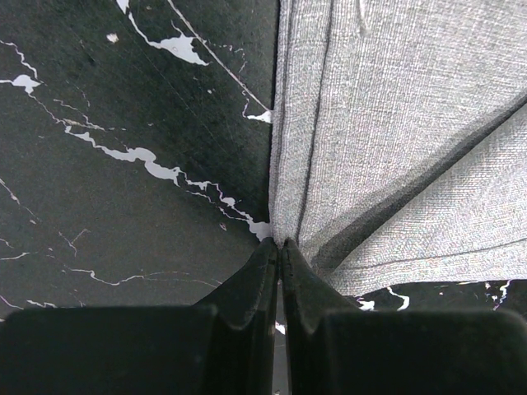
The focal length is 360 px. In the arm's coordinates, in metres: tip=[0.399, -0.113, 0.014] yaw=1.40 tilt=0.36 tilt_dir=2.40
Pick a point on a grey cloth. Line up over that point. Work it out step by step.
Grey cloth: pixel (408, 74)
Where the gripper would land: (278, 243)
Gap right in the image ≈ 0.044 m
Gap up in the image ≈ 0.067 m
Image right, in the arm's axes = (cos(yaw), sin(yaw)) = (cos(1.40), sin(1.40)) = (0.170, 0.985)
Image up, in the arm's axes = (-sin(yaw), cos(yaw)) = (-0.985, 0.170)
Move = gap right * image right + gap up * image up = 0.044 * (0.170, 0.985) + 0.067 * (-0.985, 0.170) = (-0.059, 0.055) m
New position = tip + move = (0.399, -0.113) + (-0.059, 0.055) = (0.340, -0.058) m
Distance to move = sqrt((-0.059)^2 + 0.055^2) = 0.081 m
Already lined up (within 0.02 m)? 0.081 >= 0.02, so no
